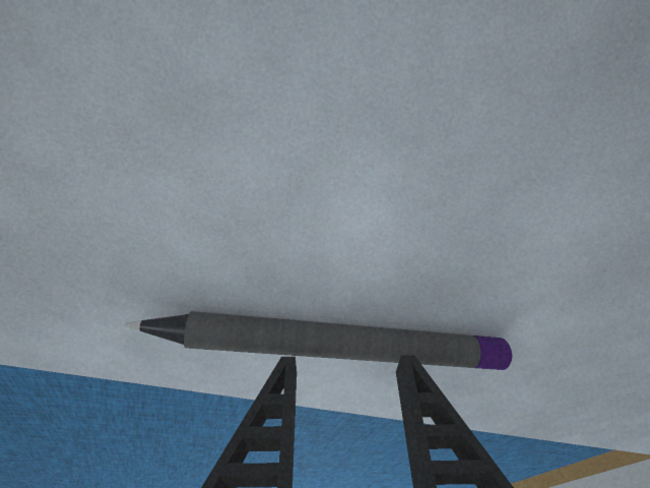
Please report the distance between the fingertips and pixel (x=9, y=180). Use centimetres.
Looks like 10.8 centimetres.
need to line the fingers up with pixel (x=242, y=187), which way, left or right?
Left for pixel (x=242, y=187).
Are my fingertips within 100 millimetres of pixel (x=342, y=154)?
yes
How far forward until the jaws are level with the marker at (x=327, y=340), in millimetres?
Estimated 8 millimetres.
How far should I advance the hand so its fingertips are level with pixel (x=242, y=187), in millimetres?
It's 16 millimetres.
